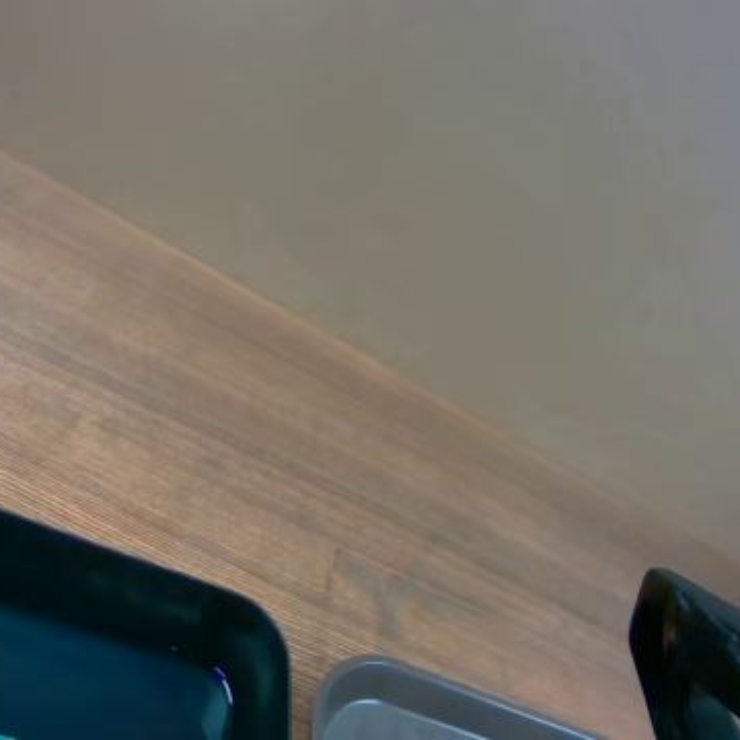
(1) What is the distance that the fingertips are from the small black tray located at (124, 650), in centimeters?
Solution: 20.1 centimeters from the fingertips.
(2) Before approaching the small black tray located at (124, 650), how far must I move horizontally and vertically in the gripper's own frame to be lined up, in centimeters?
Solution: It's 7.0 centimeters to the left and 14.6 centimeters down in the gripper's frame.
